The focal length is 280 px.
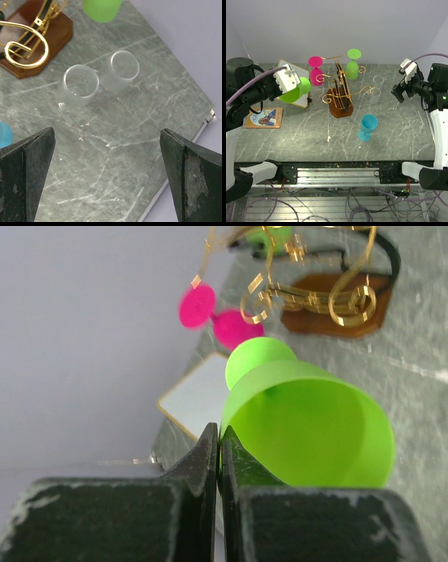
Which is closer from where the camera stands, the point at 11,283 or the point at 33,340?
the point at 11,283

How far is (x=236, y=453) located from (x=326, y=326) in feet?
1.73

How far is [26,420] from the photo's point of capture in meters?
0.59

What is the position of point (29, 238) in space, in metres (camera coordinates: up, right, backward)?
(0.270, -0.335, -0.468)

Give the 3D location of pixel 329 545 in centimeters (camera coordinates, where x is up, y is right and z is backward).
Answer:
(-1.7, 1.2, -3.1)

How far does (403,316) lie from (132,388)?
0.63 meters

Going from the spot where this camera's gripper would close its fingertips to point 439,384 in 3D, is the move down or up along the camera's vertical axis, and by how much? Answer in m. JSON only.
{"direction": "up", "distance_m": 0.037}

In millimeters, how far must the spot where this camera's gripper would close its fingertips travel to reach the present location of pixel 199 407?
481

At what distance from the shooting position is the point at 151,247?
61.2 cm

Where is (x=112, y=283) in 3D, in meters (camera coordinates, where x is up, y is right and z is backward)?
(0.245, -0.239, -0.590)

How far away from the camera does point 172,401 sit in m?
0.67

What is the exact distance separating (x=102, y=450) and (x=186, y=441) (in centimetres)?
23.2

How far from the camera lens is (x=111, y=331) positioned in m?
0.63

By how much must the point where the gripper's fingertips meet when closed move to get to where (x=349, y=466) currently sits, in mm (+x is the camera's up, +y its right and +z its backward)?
(-22, 73, -10)

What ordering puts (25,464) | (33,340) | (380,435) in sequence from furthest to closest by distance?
1. (25,464)
2. (33,340)
3. (380,435)

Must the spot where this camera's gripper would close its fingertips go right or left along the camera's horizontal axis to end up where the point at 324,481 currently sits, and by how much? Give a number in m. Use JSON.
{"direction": "right", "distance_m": 0.059}

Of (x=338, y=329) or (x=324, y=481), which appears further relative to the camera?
(x=338, y=329)

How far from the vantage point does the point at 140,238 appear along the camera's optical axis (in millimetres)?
587

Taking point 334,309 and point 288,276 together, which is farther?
point 288,276

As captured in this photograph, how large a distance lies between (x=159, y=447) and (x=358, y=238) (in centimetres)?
74.5

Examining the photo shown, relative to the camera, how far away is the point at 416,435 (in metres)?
0.45

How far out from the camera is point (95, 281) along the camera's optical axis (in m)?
0.56

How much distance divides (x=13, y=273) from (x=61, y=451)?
408 millimetres

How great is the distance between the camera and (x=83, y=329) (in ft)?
1.94

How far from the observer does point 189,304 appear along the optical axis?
17.61 inches

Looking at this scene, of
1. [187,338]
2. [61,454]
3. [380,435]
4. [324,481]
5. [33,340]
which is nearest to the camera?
[380,435]

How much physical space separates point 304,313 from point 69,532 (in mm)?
634
